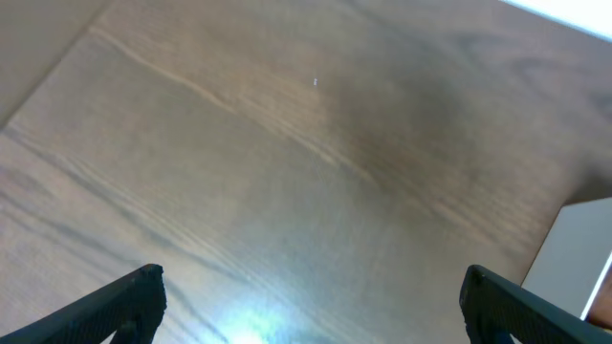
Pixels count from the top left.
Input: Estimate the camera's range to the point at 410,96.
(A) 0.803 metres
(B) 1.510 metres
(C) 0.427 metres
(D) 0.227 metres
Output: C
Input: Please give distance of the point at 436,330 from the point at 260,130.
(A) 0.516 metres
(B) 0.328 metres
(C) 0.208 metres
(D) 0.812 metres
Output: B
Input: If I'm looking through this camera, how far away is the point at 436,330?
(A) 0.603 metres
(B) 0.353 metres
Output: B
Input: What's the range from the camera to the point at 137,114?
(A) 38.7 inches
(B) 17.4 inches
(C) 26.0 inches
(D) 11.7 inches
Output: B
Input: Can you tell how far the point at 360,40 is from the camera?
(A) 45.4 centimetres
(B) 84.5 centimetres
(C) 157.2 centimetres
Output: A
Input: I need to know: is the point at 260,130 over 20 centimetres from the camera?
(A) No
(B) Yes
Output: B
